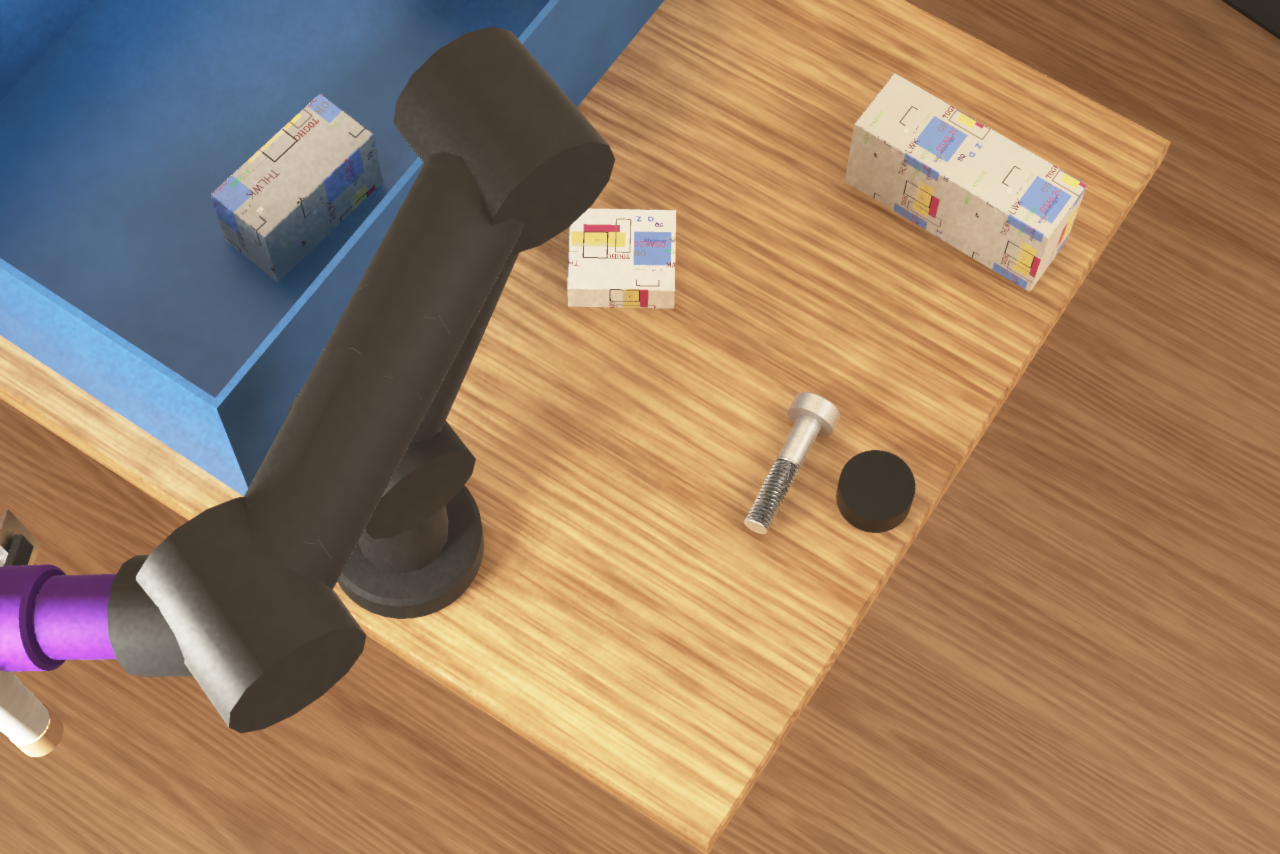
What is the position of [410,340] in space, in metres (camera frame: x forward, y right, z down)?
(1.243, -0.127, -0.048)

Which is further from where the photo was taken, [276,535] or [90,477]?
[90,477]

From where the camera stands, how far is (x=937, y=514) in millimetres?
2574

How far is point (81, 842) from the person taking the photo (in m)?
2.412

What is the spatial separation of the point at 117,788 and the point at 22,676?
0.173 meters

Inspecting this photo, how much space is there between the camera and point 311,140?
5.742 ft

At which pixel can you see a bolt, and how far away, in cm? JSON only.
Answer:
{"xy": [792, 455], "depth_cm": 169.2}

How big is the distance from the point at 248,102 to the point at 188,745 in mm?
881

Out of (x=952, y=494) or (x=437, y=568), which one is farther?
(x=952, y=494)

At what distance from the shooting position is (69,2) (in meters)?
1.860

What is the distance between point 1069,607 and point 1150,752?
184 mm

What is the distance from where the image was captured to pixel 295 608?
3.944ft

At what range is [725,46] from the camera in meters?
1.879

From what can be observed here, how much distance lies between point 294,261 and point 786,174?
40.3cm

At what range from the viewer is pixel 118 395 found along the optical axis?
1690 millimetres

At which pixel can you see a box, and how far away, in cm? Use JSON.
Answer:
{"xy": [622, 259], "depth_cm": 175.9}

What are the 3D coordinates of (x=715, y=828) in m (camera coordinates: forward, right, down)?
(1.602, 0.054, 0.287)

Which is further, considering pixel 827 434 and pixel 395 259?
pixel 827 434

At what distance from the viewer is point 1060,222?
1712 mm
